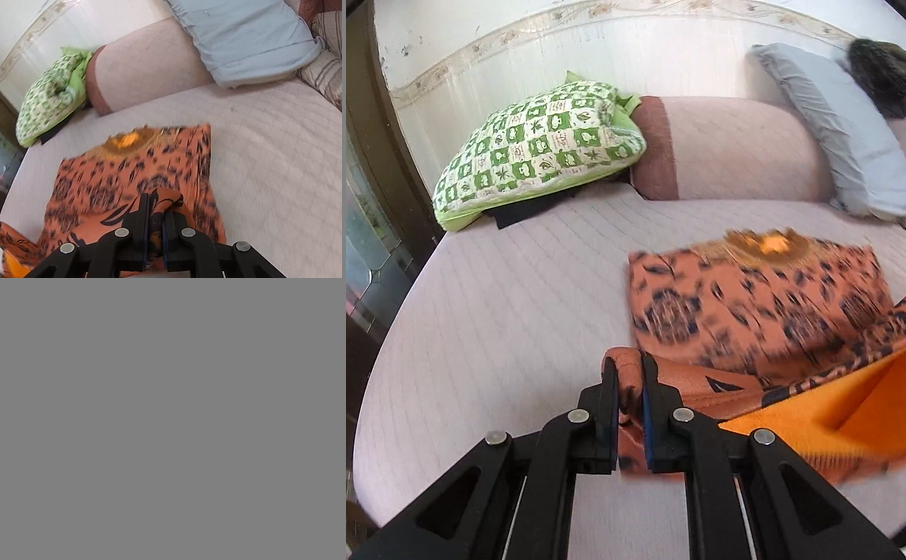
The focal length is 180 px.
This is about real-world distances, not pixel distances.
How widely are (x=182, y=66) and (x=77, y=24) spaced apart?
61.1 cm

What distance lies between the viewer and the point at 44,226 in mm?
348

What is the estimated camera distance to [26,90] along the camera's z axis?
3.032 ft

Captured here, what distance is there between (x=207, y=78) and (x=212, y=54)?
14.5cm

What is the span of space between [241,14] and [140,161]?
453 millimetres

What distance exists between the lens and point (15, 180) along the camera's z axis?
583 millimetres

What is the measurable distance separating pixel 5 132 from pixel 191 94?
1.30 meters

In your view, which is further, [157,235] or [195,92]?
[195,92]

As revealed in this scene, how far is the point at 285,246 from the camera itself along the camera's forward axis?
0.668 ft

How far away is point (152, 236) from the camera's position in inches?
3.00

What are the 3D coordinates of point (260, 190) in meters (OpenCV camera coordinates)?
(0.168, 0.092, 0.290)

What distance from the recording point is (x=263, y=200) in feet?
0.90

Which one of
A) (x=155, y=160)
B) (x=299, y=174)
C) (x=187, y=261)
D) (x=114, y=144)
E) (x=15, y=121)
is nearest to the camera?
(x=187, y=261)

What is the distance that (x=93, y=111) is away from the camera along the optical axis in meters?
0.69

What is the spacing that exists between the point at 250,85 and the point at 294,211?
38.3 centimetres

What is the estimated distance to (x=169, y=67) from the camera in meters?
0.51

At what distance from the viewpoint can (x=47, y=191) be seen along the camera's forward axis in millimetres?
462

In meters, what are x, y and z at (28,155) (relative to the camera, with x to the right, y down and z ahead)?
(-0.715, 0.073, 0.678)

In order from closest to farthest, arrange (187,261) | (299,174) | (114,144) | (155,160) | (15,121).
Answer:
(187,261)
(299,174)
(155,160)
(114,144)
(15,121)

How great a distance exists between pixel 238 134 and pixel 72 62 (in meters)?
0.71

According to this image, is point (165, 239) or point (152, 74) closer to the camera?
point (165, 239)

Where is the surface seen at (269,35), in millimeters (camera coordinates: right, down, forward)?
(248, -255, 333)

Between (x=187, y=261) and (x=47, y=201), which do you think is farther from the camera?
(x=47, y=201)
